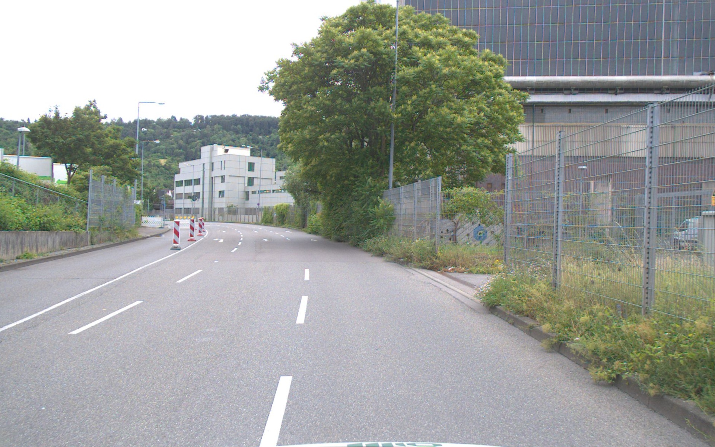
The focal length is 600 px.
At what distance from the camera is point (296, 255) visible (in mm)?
24677

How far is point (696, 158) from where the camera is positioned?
18.3 ft

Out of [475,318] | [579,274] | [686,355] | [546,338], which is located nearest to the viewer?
[686,355]

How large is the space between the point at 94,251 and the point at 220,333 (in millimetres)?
19587

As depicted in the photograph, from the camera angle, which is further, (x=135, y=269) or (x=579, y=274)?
(x=135, y=269)

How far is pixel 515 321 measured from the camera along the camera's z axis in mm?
8922

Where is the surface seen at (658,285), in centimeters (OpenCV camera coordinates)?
(305, 64, 620)

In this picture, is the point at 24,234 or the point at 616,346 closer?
the point at 616,346

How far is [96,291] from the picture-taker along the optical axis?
41.7ft

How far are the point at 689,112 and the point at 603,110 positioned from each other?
63354 mm

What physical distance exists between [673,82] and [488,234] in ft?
189

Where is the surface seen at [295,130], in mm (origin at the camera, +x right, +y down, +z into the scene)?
(-3500, -4439, 31214)

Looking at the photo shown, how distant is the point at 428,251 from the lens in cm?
1828

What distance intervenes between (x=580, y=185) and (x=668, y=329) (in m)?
2.60

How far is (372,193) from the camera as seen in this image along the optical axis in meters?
28.2

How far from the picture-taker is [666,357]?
511 centimetres

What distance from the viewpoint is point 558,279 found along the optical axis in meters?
8.74

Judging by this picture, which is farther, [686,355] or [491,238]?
[491,238]

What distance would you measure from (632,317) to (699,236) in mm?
1460

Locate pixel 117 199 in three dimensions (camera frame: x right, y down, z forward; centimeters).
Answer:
(-1310, -102, 3207)

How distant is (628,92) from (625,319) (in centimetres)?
7064

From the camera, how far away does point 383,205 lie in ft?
82.2

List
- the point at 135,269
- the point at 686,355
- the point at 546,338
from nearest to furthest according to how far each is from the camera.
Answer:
the point at 686,355
the point at 546,338
the point at 135,269
